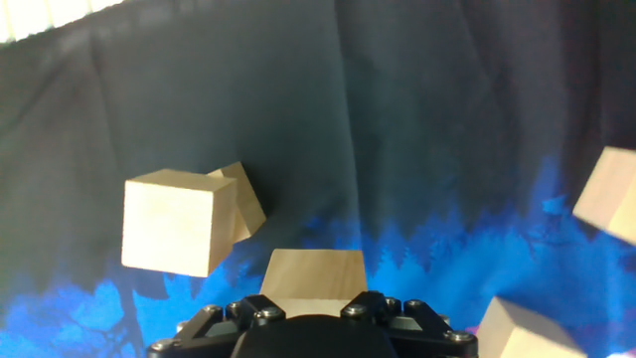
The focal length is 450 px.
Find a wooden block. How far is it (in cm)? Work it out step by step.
Position in the image: (180, 208)
Edges: (124, 218), (232, 227)
Span in the image = sqrt((232 - 124)**2 + (227 - 218)**2) = 108 px
True span ~ 7.5 cm
Distance from the camera = focal length * true span / span in the image = 450 * 7.5 / 108 = 31.2 cm
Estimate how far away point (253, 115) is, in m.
0.399
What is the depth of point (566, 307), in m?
0.399
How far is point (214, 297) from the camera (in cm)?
42.5
